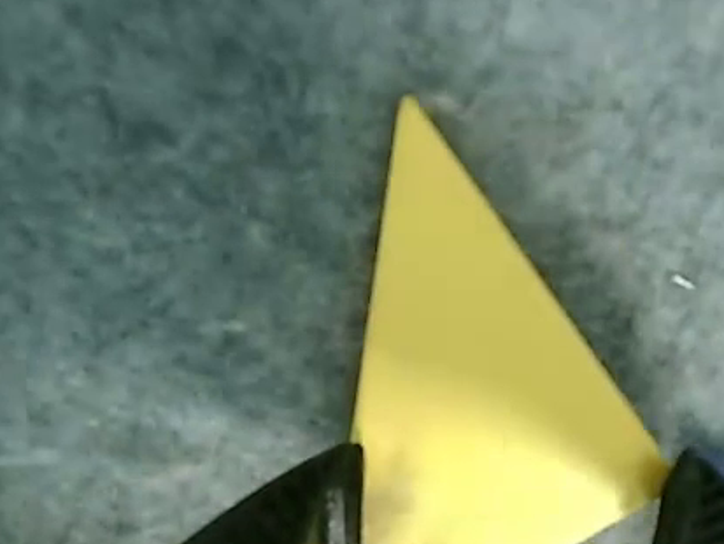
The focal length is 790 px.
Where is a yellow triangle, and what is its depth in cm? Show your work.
Pixel: (505, 448)
Edge pixels: (357, 389), (644, 429)
Apparent size = sqrt((644 - 357)^2 + (429 - 389)^2) = 290 px
True size: about 4.2 cm
Depth = focal length * true size / apparent size = 790 * 4.2 / 290 = 11.4 cm
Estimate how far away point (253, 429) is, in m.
0.126
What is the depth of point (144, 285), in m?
0.119
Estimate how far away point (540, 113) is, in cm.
11.3
